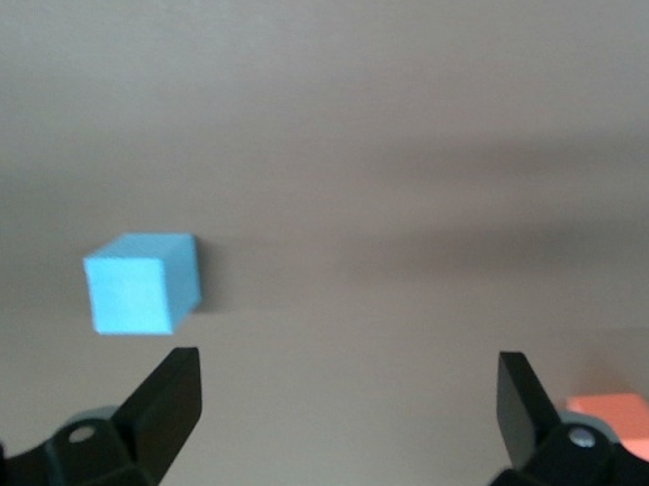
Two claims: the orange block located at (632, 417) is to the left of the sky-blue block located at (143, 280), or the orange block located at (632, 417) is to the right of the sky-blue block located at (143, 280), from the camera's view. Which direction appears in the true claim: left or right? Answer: right
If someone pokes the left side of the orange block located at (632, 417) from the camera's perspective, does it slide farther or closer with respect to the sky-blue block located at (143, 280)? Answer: farther
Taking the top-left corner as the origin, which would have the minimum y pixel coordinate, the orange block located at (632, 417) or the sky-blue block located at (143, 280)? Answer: the sky-blue block
